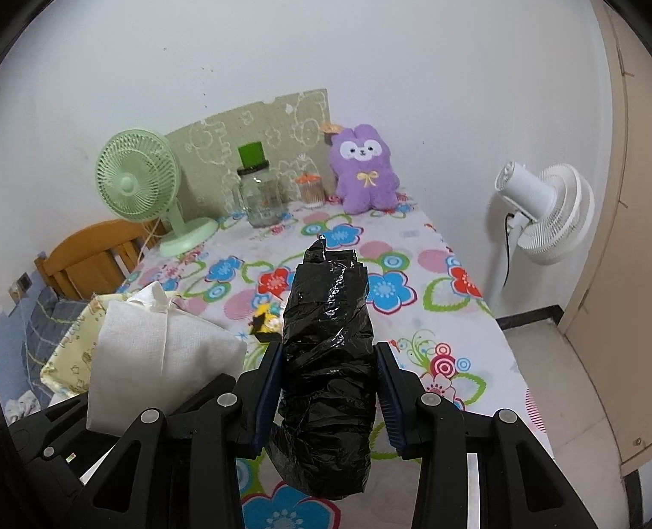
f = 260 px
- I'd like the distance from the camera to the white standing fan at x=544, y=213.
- about 46.9 centimetres
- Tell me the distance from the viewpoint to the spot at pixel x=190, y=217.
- about 70.0 centimetres
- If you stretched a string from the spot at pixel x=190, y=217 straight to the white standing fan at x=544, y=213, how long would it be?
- about 95.9 centimetres
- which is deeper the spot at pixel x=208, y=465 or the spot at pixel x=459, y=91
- the spot at pixel x=459, y=91
